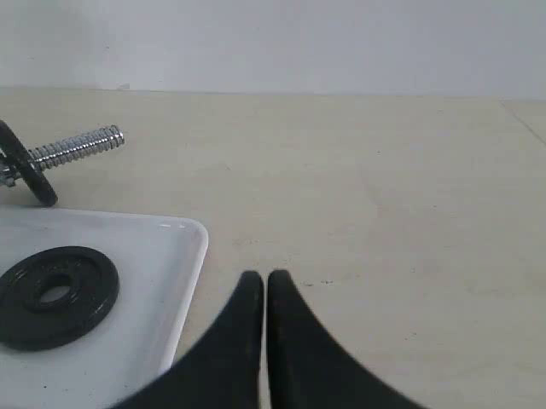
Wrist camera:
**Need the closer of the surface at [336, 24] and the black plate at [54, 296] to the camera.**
the black plate at [54, 296]

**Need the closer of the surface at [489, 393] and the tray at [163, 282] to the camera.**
the surface at [489, 393]

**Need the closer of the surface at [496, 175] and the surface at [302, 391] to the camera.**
the surface at [302, 391]

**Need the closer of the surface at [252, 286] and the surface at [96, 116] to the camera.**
the surface at [252, 286]

